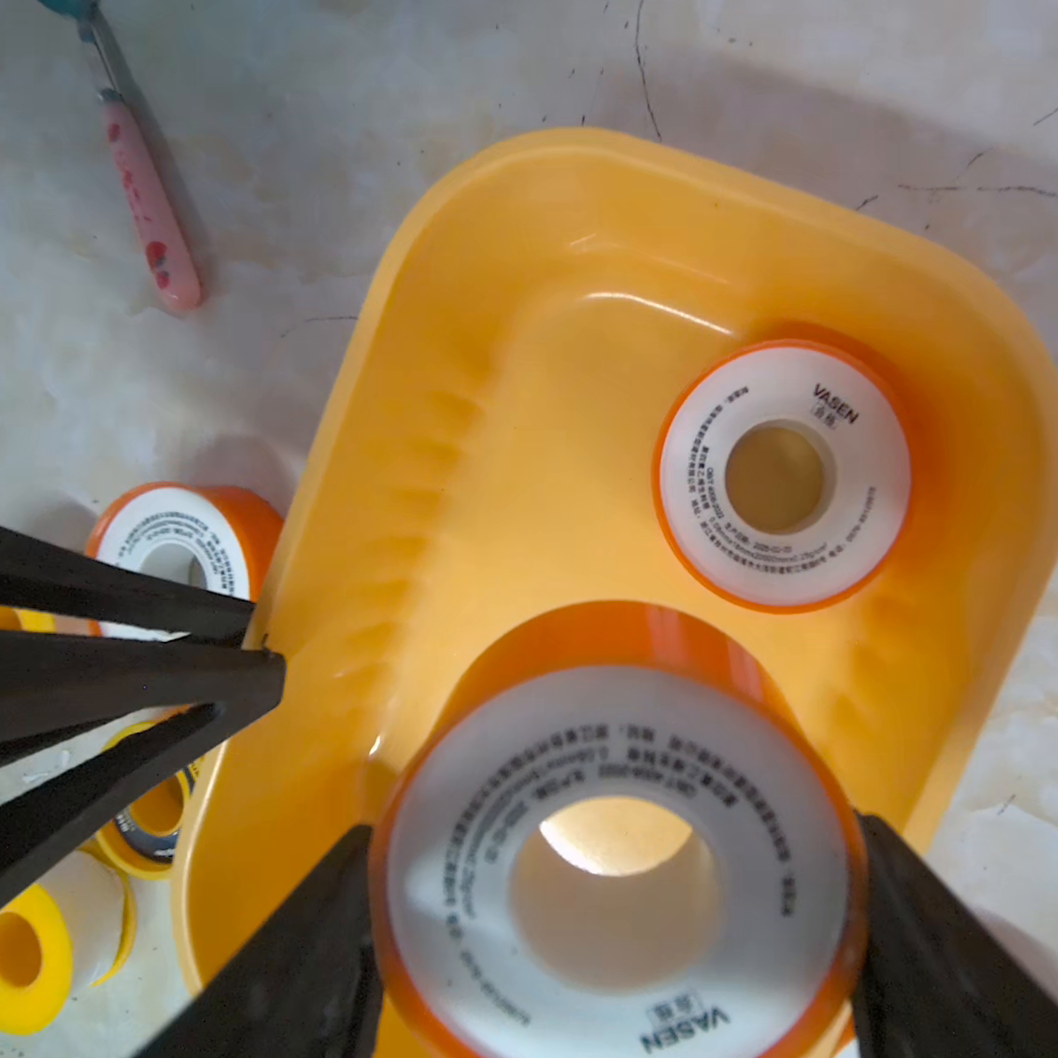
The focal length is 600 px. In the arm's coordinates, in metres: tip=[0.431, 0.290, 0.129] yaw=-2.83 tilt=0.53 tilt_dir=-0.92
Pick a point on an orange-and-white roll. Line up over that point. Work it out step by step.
Orange-and-white roll: pixel (509, 820)
Going straight down, the gripper lands at: (616, 856)
Error right in the image ≈ -0.009 m
Error up in the image ≈ 0.015 m
Image right, in the arm's axes = (cos(yaw), sin(yaw)) = (cos(-2.83), sin(-2.83)) = (-0.952, -0.307)
Image up, in the arm's axes = (-sin(yaw), cos(yaw)) = (0.307, -0.952)
Move = error right × image right + error up × image up = -0.009 × (-0.952, -0.307) + 0.015 × (0.307, -0.952) = (0.013, -0.012) m
New position = tip + move = (0.431, 0.290) + (0.013, -0.012) = (0.444, 0.278) m
Distance to move = √(0.013² + (-0.012)²) = 0.018 m
Lined up before moving (within 0.02 m)? 0.018 < 0.02, so yes
